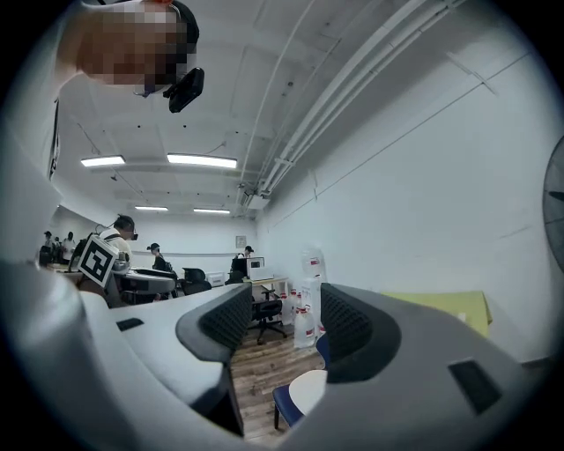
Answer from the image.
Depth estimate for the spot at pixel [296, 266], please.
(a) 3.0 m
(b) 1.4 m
(a) 3.0 m

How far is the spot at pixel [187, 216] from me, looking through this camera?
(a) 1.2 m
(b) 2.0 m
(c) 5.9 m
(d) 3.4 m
(c) 5.9 m

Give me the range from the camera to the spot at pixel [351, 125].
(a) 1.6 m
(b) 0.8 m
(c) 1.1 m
(a) 1.6 m

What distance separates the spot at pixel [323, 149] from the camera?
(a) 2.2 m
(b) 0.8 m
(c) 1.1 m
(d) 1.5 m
(a) 2.2 m

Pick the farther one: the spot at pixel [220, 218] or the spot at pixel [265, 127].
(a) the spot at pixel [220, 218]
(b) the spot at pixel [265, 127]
(a) the spot at pixel [220, 218]

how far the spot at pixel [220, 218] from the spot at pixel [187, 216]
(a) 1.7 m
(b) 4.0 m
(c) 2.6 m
(a) 1.7 m

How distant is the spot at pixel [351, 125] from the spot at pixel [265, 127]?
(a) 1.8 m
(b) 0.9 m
(a) 1.8 m

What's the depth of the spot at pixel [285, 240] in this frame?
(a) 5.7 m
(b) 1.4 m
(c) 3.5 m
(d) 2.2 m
(c) 3.5 m

